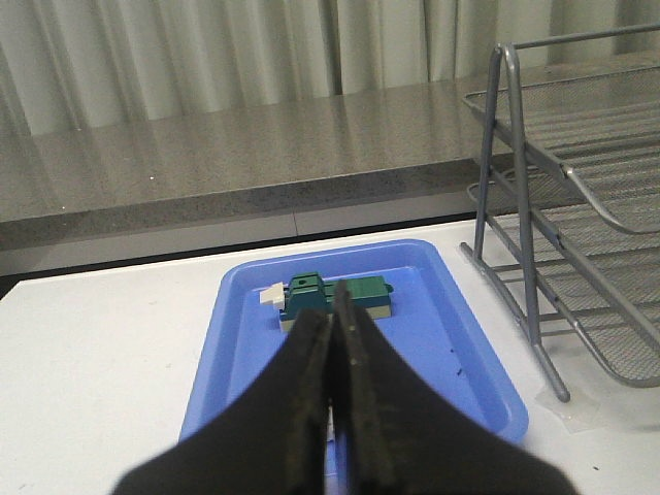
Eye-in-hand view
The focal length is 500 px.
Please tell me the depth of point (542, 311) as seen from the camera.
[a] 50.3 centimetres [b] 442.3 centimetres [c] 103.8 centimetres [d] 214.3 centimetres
[a] 50.3 centimetres

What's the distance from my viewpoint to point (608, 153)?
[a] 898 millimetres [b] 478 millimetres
[b] 478 millimetres

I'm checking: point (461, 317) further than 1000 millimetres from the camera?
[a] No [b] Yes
[a] No

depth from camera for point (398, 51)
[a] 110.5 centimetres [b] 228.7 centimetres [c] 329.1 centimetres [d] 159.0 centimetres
[a] 110.5 centimetres

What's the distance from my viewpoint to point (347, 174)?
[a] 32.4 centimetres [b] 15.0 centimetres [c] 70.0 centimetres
[c] 70.0 centimetres

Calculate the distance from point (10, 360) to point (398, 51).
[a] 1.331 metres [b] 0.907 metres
[b] 0.907 metres

